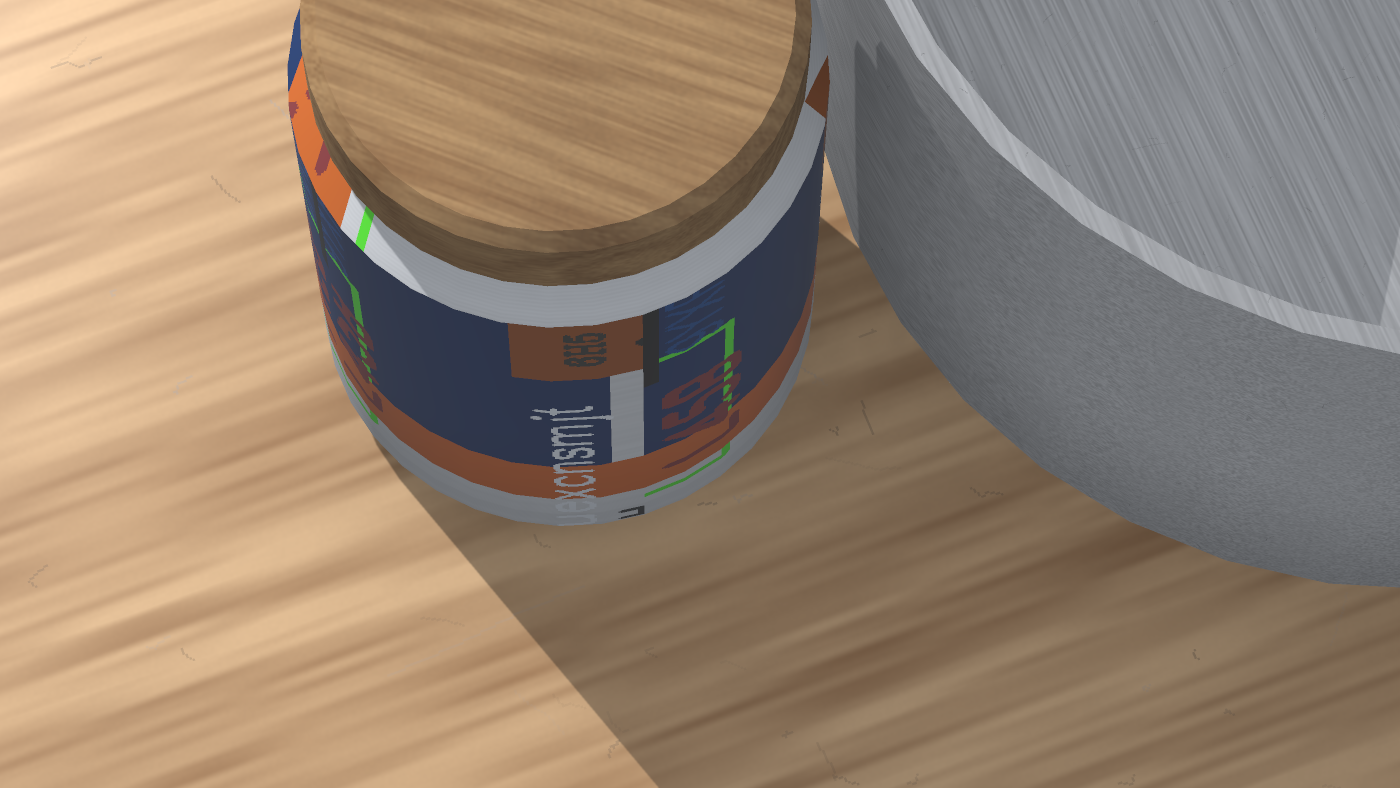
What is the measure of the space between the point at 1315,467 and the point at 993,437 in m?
0.064

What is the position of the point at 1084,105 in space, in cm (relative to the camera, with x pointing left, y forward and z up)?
(-5.4, 73.3, 4.1)

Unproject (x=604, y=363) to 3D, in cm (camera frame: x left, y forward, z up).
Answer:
(1.2, 65.1, 0.4)

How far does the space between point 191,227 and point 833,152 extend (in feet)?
0.298

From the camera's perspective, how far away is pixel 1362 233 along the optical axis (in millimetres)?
727

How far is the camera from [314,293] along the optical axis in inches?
28.62

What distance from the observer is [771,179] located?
64.1 cm

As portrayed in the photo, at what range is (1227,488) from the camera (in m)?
0.687

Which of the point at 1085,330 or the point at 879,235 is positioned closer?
the point at 1085,330

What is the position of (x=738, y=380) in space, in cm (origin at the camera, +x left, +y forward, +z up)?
(-0.5, 68.2, 0.2)

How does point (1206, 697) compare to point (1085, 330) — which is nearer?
point (1085, 330)

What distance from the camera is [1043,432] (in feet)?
2.315

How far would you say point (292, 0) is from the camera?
74.2 cm

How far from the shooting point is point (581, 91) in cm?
62.7

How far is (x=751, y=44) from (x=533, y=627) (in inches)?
4.49

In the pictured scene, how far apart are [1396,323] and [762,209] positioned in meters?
0.121

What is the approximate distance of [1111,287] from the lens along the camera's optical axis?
0.642 meters

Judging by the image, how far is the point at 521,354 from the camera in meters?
0.648

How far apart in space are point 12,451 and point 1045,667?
14.6 centimetres

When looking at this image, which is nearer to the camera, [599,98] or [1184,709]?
[599,98]
